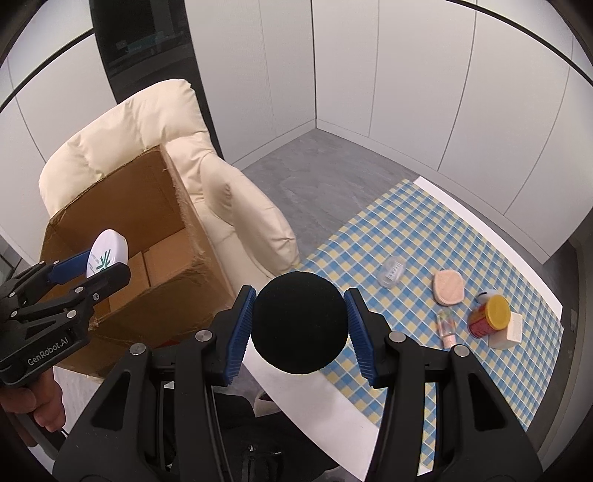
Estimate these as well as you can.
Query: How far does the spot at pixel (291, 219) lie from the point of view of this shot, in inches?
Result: 40.7 in
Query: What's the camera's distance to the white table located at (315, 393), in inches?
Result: 9.9 in
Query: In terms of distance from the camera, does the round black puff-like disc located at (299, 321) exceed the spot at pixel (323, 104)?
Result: no
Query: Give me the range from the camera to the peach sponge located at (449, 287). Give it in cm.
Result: 30.5 cm
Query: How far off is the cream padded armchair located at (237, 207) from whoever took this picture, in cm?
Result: 39.1 cm
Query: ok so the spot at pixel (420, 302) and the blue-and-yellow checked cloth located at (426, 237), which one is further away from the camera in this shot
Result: the blue-and-yellow checked cloth located at (426, 237)
